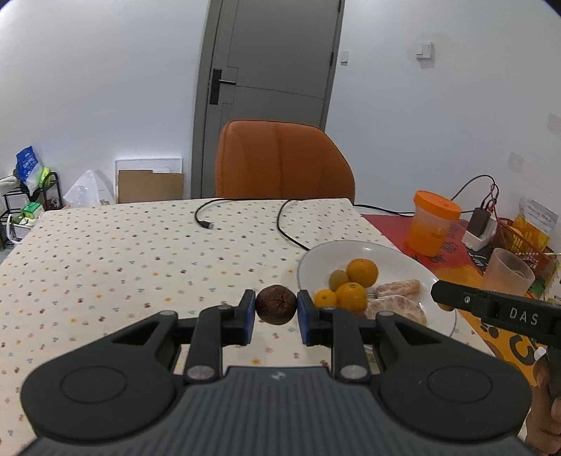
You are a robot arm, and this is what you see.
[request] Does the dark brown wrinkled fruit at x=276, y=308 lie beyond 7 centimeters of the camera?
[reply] Yes.
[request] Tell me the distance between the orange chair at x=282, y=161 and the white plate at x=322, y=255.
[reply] About 46.8 centimeters apart.
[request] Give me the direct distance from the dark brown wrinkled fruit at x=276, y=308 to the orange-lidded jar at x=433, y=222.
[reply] Somewhere around 41.2 centimeters.
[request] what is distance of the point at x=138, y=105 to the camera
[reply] It's about 130.2 centimeters away.
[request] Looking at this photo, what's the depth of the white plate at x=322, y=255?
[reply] Roughly 34.1 centimeters from the viewpoint.
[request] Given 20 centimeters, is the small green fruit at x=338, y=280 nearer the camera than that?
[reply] No.
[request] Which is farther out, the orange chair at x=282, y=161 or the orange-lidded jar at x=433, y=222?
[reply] I think the orange chair.
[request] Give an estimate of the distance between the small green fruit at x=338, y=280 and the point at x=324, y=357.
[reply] Straight line: 10.5 centimeters.
